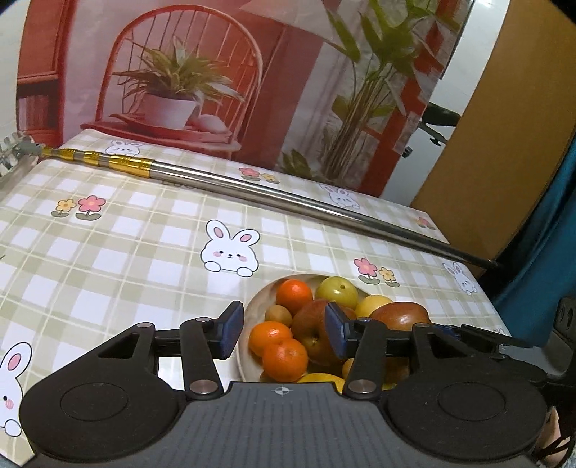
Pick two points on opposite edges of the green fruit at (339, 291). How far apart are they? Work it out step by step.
Actual span: about 4.8 cm
Edge pixels: (319, 284), (360, 299)
Span in pixels = sqrt((360 - 319)^2 + (299 - 284)^2) = 44 px
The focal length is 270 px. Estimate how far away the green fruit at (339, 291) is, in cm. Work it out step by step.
Depth = focal length * actual span / span in pixels = 270 * 4.8 / 44 = 29.5 cm
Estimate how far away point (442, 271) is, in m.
0.471
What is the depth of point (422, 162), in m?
1.009
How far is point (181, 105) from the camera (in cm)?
58.0
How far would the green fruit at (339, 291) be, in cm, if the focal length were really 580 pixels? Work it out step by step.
Depth = focal length * actual span / span in pixels = 580 * 4.8 / 44 = 63.3 cm
